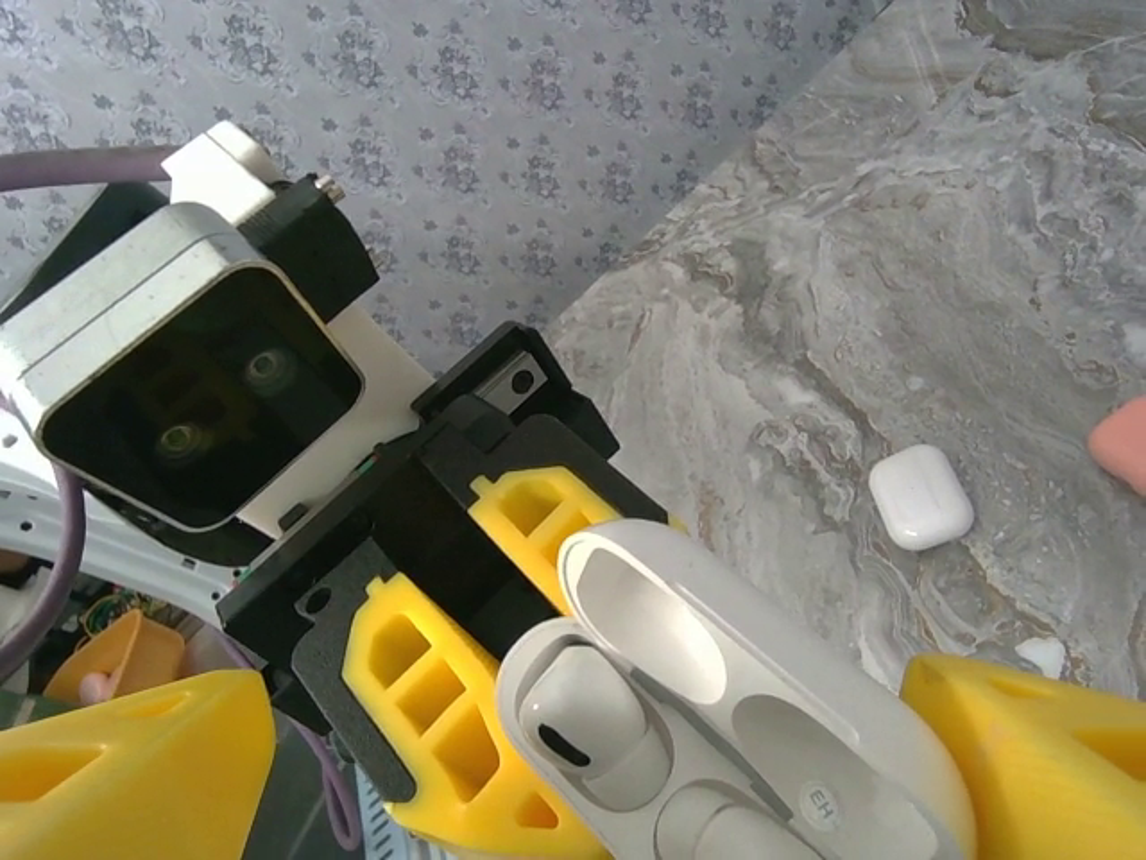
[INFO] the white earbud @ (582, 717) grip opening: 13 mm
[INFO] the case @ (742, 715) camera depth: 78 mm
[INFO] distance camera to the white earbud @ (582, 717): 86 mm
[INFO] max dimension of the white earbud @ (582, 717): 19 mm
